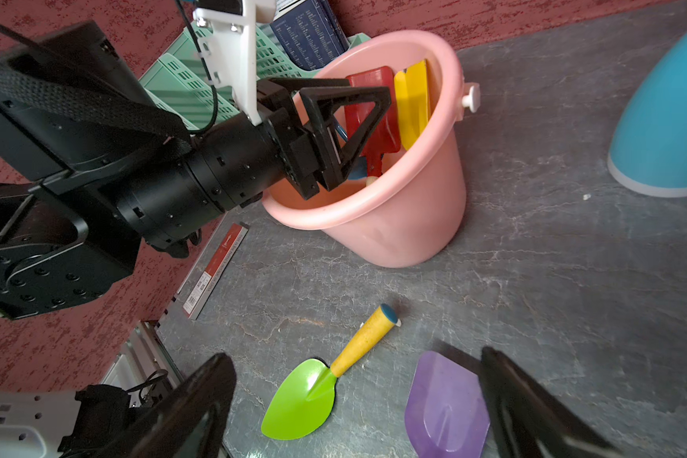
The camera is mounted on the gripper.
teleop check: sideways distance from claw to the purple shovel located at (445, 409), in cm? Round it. right by 9 cm
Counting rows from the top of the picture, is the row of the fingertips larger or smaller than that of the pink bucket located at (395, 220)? larger
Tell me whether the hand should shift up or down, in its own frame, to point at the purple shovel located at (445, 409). down
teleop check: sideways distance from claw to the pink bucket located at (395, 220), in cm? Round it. right by 4 cm
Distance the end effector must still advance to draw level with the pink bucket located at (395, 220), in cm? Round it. 15 cm
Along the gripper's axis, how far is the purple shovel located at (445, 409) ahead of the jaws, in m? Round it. 0.09 m
